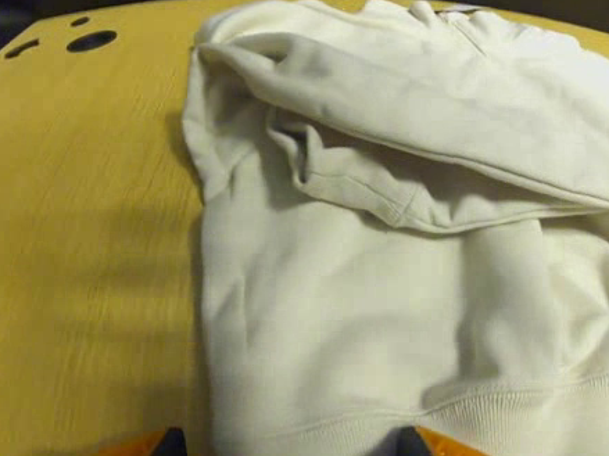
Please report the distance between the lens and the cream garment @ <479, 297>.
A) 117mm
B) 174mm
B) 174mm
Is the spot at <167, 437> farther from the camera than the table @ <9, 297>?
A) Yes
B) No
B) No
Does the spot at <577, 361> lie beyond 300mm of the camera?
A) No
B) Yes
A) No
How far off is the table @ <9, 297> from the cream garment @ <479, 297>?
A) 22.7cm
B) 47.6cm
A) 22.7cm
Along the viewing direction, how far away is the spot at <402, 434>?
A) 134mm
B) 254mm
A) 134mm
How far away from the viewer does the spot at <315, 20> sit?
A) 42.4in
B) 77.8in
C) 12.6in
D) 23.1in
C) 12.6in
